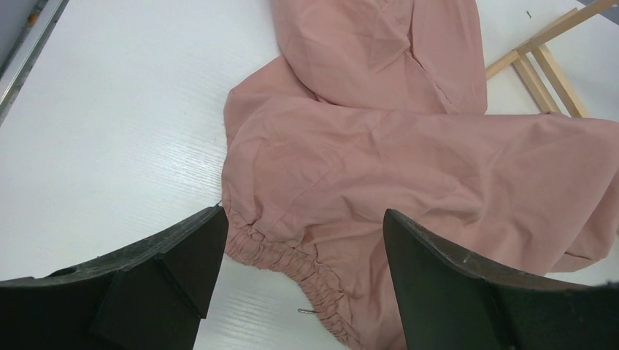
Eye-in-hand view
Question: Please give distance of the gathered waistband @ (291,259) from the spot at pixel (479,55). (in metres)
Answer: 0.332

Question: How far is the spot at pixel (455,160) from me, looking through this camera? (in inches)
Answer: 11.9

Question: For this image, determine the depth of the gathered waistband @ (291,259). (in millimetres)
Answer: 307

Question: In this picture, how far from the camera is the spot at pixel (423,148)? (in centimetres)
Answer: 30.4

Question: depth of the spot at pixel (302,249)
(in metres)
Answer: 0.305

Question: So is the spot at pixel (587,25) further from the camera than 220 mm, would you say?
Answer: yes

